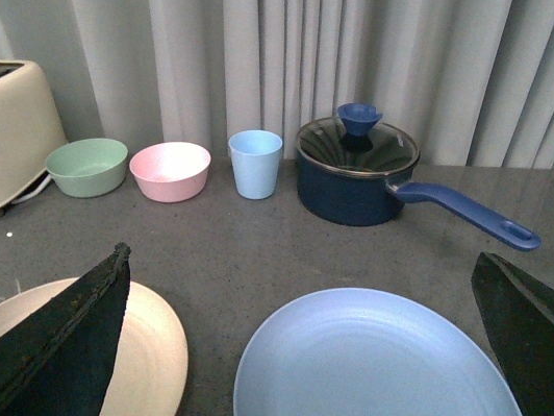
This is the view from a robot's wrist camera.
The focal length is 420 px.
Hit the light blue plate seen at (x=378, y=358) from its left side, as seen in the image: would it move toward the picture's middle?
no

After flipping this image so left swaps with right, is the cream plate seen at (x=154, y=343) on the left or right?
right

